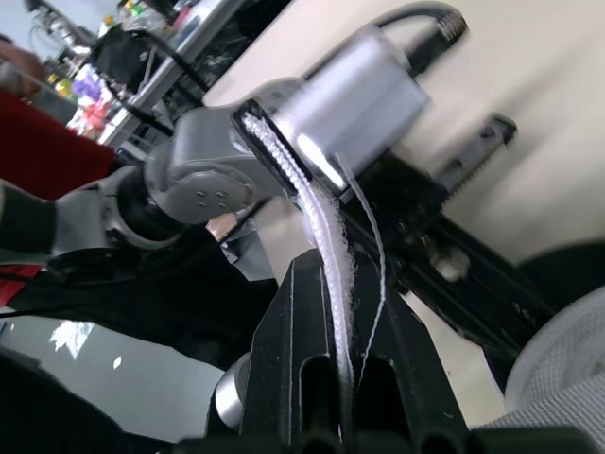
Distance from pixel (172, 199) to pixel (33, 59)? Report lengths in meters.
0.843 meters
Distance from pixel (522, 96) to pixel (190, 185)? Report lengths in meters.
0.199 meters
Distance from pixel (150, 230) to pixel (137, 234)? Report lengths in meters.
0.012 meters
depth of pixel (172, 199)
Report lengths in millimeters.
231 millimeters
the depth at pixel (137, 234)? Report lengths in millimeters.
267 millimeters
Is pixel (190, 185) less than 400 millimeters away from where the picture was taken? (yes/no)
Yes
